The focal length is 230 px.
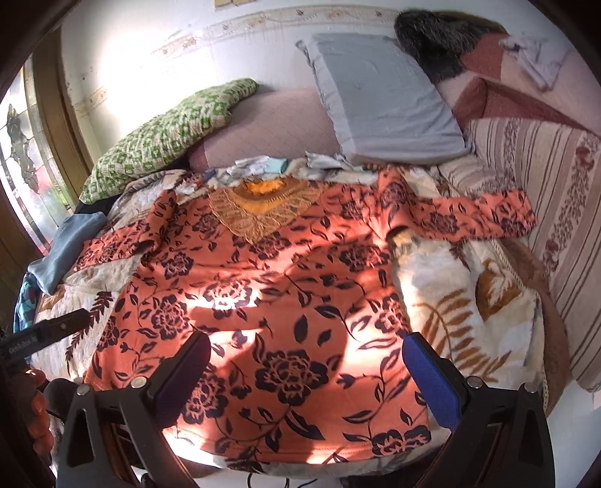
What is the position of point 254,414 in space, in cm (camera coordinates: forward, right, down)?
(21.2, -5.5, 16.4)

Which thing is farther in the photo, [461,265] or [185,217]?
[185,217]

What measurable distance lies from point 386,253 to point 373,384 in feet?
0.665

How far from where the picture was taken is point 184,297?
313 mm

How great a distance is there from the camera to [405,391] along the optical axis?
213 millimetres

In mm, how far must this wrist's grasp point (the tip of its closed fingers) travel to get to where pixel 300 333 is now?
155

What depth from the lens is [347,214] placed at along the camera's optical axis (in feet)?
1.467

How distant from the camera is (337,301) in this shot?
11.46 inches

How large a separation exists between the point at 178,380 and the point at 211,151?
0.741 m

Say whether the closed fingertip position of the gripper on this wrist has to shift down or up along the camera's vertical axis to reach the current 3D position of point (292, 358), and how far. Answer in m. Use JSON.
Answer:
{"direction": "down", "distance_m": 0.075}

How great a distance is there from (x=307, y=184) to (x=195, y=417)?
505mm

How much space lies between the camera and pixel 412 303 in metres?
0.283

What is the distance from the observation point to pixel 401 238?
1.228 ft

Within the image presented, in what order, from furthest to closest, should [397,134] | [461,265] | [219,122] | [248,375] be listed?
[219,122] → [397,134] → [461,265] → [248,375]

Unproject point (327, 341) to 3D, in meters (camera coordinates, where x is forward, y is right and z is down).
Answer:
(0.268, 0.028, 0.093)

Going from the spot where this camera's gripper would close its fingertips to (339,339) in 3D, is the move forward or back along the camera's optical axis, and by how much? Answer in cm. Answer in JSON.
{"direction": "forward", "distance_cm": 13.8}

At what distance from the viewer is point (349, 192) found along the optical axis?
0.490 metres

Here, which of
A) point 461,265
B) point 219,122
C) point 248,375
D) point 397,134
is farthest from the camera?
point 219,122

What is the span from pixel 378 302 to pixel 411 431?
0.555ft

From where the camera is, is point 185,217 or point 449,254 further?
point 185,217

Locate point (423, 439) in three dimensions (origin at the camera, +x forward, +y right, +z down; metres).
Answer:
(0.173, 0.128, 0.189)

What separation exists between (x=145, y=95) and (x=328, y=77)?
89.6 centimetres

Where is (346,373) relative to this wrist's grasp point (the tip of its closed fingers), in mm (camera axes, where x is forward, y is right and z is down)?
(112, 46, 88)

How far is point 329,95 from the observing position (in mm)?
501

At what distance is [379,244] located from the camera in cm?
36.8

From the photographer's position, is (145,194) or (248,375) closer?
(248,375)

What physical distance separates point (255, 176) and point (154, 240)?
1.061ft
